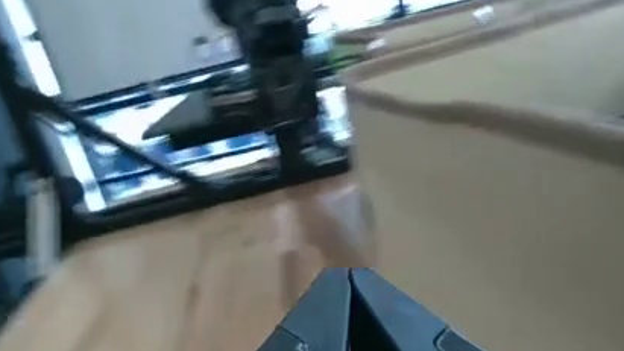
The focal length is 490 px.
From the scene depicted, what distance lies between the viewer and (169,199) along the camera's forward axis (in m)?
0.781

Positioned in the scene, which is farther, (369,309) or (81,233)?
(81,233)

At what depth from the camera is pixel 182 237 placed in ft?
2.227

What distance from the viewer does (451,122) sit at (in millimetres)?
172

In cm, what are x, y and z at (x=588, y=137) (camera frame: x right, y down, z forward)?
(6.6, -0.9, 11.9)

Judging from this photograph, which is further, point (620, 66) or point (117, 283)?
point (117, 283)

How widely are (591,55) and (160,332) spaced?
42.7 centimetres

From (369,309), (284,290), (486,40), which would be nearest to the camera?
(369,309)

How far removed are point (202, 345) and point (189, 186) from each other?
14.95 inches

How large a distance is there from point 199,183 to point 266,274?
29.1 centimetres

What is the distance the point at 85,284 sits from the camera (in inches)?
23.55

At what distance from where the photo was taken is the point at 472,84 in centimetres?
32.8

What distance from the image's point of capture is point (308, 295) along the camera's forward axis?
87 mm

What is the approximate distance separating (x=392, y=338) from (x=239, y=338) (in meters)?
0.377

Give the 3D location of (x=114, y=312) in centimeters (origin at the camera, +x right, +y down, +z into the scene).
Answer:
(-21.2, 14.7, 51.7)

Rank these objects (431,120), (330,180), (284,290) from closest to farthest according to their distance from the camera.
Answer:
1. (431,120)
2. (284,290)
3. (330,180)

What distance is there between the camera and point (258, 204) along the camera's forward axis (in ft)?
2.412

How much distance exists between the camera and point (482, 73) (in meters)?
0.328

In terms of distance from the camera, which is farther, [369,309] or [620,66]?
[620,66]

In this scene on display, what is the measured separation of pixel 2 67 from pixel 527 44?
67.8cm

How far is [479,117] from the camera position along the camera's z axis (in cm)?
15.5

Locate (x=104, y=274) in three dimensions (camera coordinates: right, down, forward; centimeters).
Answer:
(-26.8, 12.7, 62.2)

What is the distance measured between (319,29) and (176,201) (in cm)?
36.5
